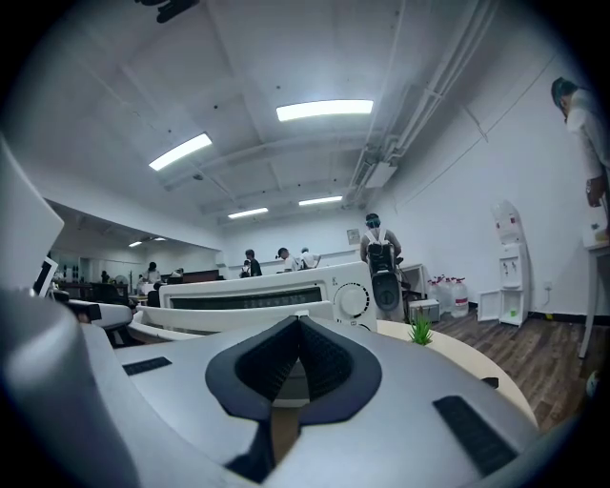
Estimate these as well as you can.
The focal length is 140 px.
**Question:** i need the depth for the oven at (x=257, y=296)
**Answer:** 0.22m

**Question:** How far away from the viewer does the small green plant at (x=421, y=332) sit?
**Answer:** 0.25m

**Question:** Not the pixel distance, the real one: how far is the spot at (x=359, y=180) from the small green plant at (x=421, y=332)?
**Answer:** 3.71m

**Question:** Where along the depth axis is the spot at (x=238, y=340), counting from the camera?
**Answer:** 0.07m

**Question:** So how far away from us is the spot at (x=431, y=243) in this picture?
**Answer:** 2.17m

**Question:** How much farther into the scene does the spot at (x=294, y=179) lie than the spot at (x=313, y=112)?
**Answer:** 2.26m

